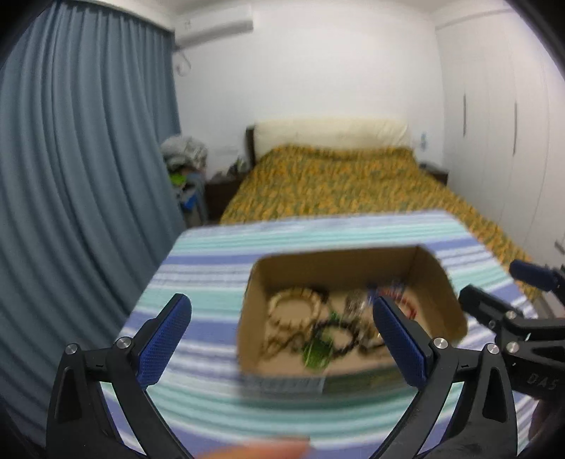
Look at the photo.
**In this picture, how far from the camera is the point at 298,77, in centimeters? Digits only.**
179.3

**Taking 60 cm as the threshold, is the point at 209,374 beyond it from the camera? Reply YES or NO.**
NO

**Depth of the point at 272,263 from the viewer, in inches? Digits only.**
13.8

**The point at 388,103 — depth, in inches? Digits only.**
72.6

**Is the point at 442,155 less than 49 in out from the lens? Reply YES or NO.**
NO

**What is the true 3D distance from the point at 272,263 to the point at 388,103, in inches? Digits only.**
94.3

